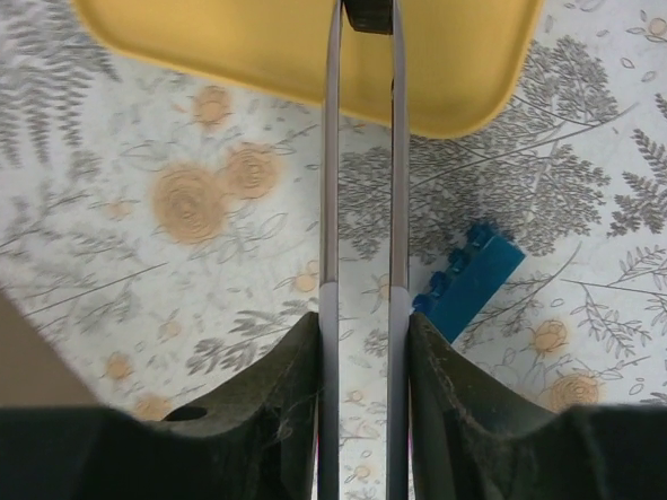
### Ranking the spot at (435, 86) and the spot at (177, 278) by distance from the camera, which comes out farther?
the spot at (177, 278)

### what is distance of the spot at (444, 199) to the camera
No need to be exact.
254 mm

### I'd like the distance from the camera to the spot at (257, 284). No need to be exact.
284 mm

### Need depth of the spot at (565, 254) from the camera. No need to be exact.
251 mm

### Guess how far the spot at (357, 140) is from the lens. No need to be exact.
254 mm

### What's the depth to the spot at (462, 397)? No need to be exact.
79 mm

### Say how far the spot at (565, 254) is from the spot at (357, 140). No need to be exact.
125 mm

